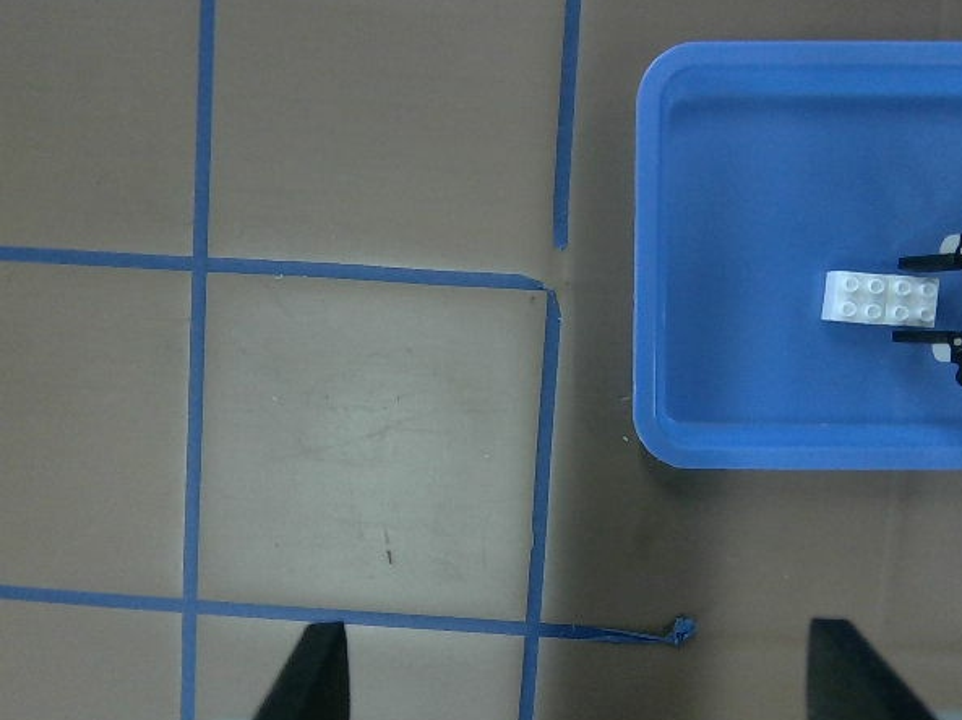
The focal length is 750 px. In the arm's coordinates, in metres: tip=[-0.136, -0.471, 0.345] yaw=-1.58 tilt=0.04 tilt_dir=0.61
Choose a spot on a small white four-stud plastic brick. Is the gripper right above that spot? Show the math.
Small white four-stud plastic brick: pixel (873, 299)
Where the gripper would land: (553, 403)
Gap right in the picture ≈ 0.204 m
Gap up in the picture ≈ 0.070 m
Picture right, in the arm's axes = (cos(yaw), sin(yaw)) = (cos(-1.58), sin(-1.58)) = (-0.009, -1.000)
Picture up, in the arm's axes = (-sin(yaw), cos(yaw)) = (1.000, -0.009)
Move = gap right × picture right + gap up × picture up = 0.204 × (-0.009, -1.000) + 0.070 × (1.000, -0.009) = (0.068, -0.205) m
New position = tip + move = (-0.136, -0.471) + (0.068, -0.205) = (-0.068, -0.676) m
Distance to move = √(0.068² + (-0.205)²) = 0.216 m
Lined up (within 0.02 m)? 0.216 ≥ 0.02, so no
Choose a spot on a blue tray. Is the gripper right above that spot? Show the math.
Blue tray: pixel (798, 159)
Where the gripper would land: (553, 403)
Gap right in the picture ≈ 0.162 m
Gap up in the picture ≈ 0.161 m
Picture right, in the arm's axes = (cos(yaw), sin(yaw)) = (cos(-1.58), sin(-1.58)) = (-0.009, -1.000)
Picture up, in the arm's axes = (-sin(yaw), cos(yaw)) = (1.000, -0.009)
Move = gap right × picture right + gap up × picture up = 0.162 × (-0.009, -1.000) + 0.161 × (1.000, -0.009) = (0.160, -0.163) m
New position = tip + move = (-0.136, -0.471) + (0.160, -0.163) = (0.024, -0.634) m
Distance to move = √(0.160² + (-0.163)²) = 0.228 m
Lined up (within 0.02 m)? 0.228 ≥ 0.02, so no
